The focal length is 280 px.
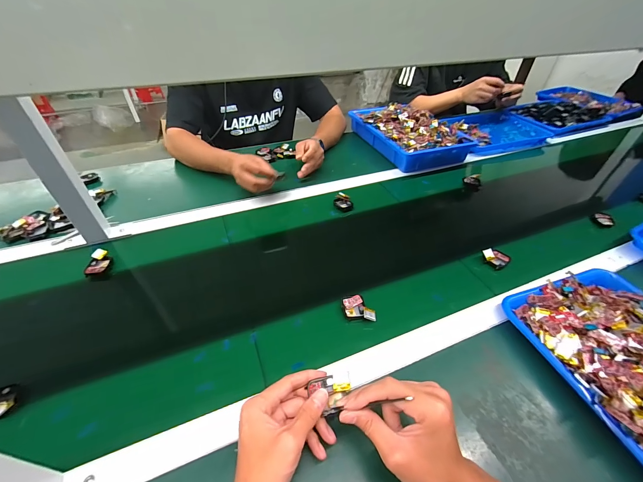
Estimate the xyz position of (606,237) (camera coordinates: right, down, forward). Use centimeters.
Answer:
(62.7, -0.7, 62.7)

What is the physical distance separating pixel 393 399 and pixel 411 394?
1.8 centimetres

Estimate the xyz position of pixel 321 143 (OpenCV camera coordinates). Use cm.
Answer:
(0.1, -27.8, 81.3)

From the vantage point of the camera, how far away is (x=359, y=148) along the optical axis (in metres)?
0.920

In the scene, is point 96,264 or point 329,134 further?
point 329,134

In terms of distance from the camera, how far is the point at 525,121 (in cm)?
99.8

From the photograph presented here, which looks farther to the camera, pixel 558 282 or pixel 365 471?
pixel 558 282

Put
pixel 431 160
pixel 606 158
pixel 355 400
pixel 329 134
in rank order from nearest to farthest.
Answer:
1. pixel 355 400
2. pixel 431 160
3. pixel 329 134
4. pixel 606 158

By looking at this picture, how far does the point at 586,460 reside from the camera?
12.95 inches

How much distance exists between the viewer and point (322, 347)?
1.365 feet

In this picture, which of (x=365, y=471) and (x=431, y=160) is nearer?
(x=365, y=471)

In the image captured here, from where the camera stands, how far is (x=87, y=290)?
566 mm

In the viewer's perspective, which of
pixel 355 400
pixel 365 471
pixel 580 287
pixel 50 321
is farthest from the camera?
pixel 50 321

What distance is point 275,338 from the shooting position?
427mm

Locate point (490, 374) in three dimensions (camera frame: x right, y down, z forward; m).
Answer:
(0.232, 0.184, 0.391)

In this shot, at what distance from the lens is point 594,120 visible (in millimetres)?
1049

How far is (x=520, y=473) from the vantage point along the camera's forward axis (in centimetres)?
31.7

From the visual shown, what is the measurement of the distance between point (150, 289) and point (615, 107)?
1850 millimetres

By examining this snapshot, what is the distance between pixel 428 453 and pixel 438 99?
44.99 inches

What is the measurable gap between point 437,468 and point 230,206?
23.12 inches

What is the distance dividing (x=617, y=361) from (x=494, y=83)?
0.927m

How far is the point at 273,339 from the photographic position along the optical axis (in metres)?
0.427

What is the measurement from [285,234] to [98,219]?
490 millimetres
